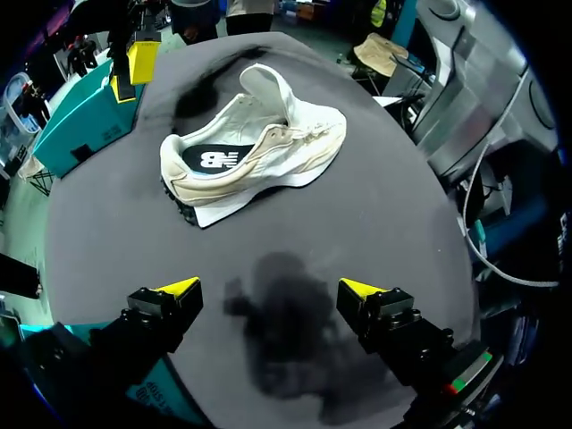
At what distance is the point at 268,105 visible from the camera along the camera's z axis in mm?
210

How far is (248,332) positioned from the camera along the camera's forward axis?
19.9cm

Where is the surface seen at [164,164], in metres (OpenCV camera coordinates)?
(-0.115, -0.050, 0.160)

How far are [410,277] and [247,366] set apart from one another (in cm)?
27.3

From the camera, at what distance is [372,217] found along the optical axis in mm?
268

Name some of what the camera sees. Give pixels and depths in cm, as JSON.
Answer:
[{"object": "sneaker", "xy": [260, 147], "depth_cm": 17.5}, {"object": "dark insole", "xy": [215, 160], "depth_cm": 20.5}]

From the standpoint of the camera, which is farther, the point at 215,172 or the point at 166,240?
the point at 166,240

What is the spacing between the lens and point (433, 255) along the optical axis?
253mm

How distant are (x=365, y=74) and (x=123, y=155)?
2.513 meters

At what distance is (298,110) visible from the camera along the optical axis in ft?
0.608

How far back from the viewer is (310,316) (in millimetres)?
211

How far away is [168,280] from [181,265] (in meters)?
0.030

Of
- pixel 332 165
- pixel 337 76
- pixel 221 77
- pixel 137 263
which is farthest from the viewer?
pixel 337 76

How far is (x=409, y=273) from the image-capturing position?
0.783 ft

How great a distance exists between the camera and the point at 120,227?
0.751ft

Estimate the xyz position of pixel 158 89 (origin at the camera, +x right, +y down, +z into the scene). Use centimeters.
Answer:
(-34.3, -35.3, 36.8)

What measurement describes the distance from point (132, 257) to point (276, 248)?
0.219 m

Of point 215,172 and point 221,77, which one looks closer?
point 215,172
